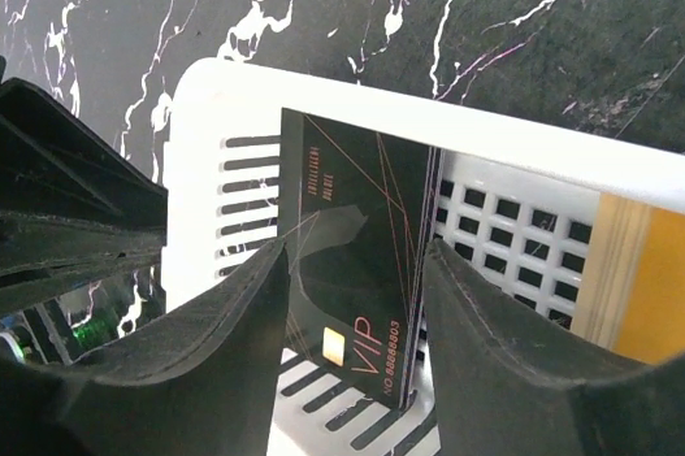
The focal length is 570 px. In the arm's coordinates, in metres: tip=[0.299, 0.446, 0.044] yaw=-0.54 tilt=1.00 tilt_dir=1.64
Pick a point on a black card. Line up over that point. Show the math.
Black card: at (358, 174)
Going straight down, the gripper lands at: (385, 240)
Error right in the image ≈ -0.009 m
Error up in the image ≈ 0.019 m
Image right, in the arm's axes = (cos(yaw), sin(yaw)) = (cos(-0.54), sin(-0.54)) = (0.858, -0.514)
Image up, in the arm's axes = (-sin(yaw), cos(yaw)) = (0.514, 0.858)
Move = error right * image right + error up * image up = -0.009 * (0.858, -0.514) + 0.019 * (0.514, 0.858) = (0.002, 0.021) m
New position = tip + move = (0.299, 0.446) + (0.002, 0.021) = (0.301, 0.467) m
Distance to move = sqrt(0.002^2 + 0.021^2) = 0.021 m
Lined up before moving (within 0.02 m)? 0.021 >= 0.02, so no
